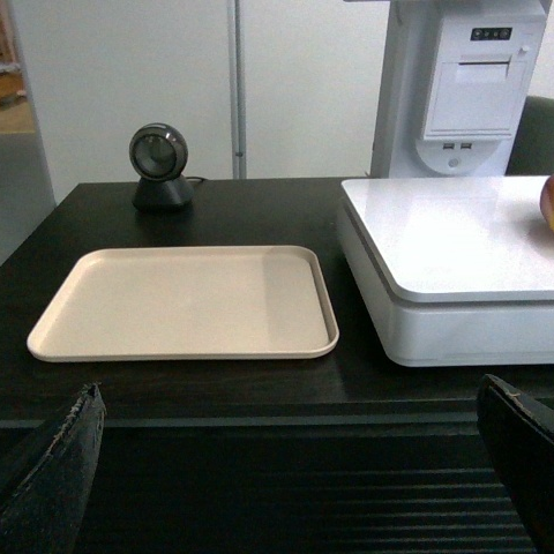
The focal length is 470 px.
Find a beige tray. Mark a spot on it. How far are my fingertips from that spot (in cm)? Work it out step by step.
Where the fingertips would meet: at (286, 393), depth ≈ 10.0 cm
Beige tray: at (184, 302), depth ≈ 51.5 cm
Ahead = object depth - fingertip depth = 51.5 - 10.0 = 41.5 cm
Right of the fingertips ≈ -7.8 cm
Down from the fingertips ≈ -0.6 cm
Total distance = √(ahead² + right² + down²) = √(41.5² + (-7.8)² + (-0.6)²) = 42.2 cm
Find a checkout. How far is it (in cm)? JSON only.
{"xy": [214, 398], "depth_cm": 39.3}
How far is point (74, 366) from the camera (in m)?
0.431
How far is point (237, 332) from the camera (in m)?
0.462
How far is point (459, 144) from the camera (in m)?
0.633
